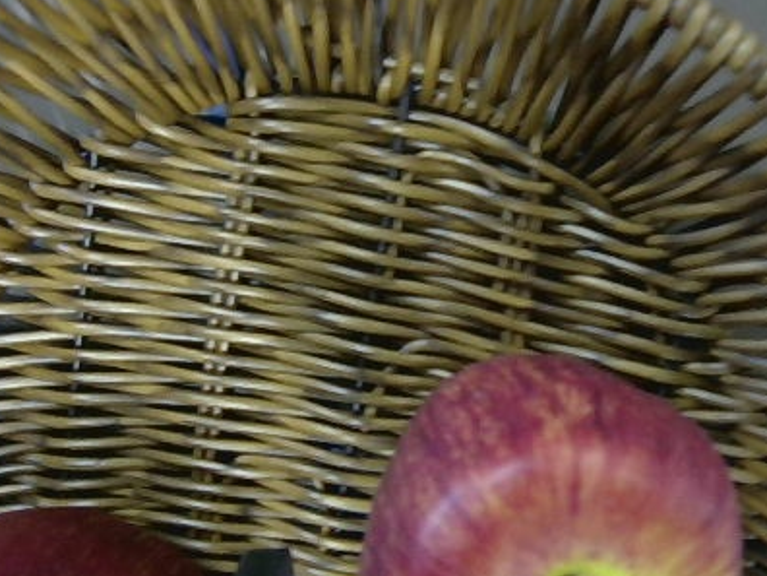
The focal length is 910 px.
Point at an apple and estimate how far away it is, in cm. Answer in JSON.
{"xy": [549, 559], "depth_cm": 15.2}
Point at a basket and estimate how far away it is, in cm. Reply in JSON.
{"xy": [430, 45], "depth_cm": 18.3}
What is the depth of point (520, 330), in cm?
21.0
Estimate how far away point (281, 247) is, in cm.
20.9
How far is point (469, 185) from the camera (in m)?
0.203
